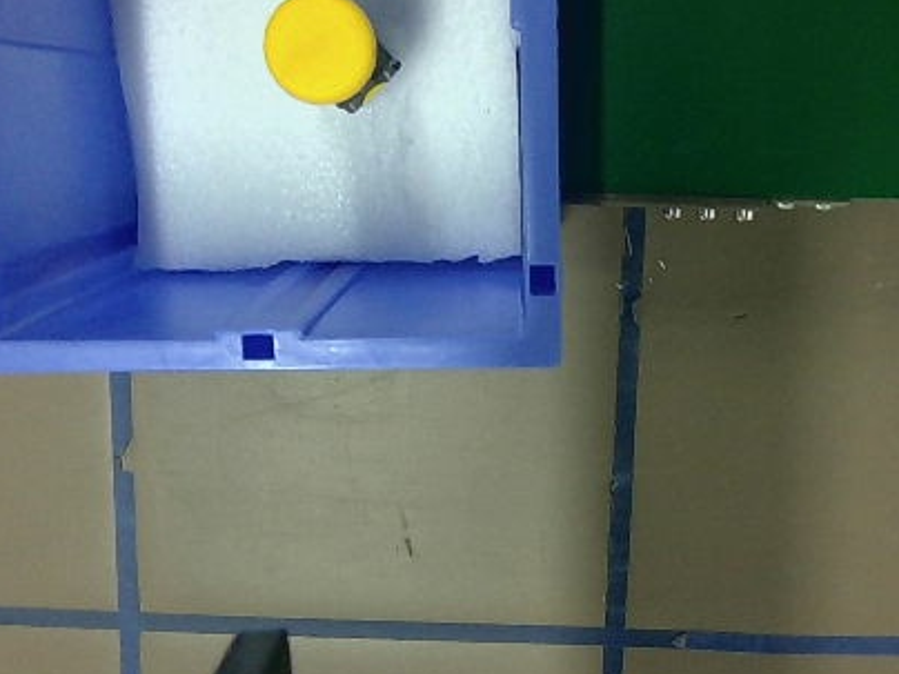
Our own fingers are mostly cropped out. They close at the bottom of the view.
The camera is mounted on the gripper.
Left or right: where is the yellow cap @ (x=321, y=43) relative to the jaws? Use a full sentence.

In this image, the yellow cap @ (x=321, y=43) sits on the gripper's left.

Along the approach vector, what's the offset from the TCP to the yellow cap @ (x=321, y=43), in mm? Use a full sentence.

Along the gripper's pointing direction, the yellow cap @ (x=321, y=43) lies ahead of the fingertips by 208 mm.

